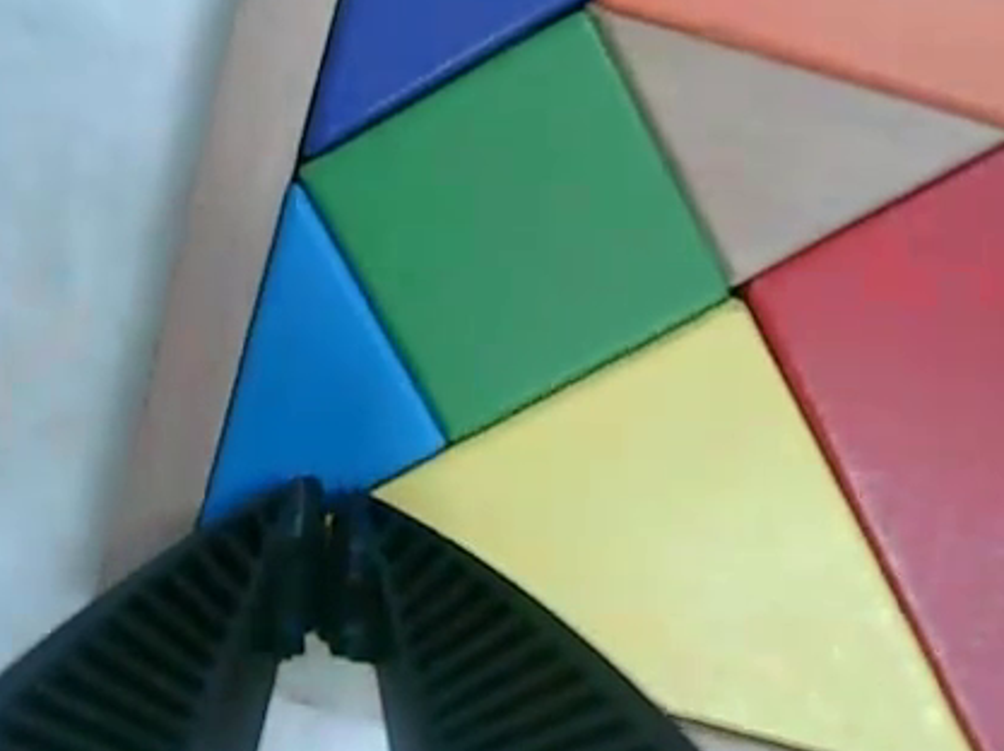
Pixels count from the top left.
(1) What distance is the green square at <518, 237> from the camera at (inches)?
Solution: 4.8 inches
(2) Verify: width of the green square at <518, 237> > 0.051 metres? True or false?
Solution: False
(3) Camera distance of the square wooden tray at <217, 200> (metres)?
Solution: 0.122 metres
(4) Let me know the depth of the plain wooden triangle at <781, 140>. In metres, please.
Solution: 0.119 metres
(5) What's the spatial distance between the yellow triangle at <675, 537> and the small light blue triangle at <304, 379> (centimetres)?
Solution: 4.8 centimetres
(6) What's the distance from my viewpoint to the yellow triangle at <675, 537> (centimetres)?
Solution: 13.0 centimetres
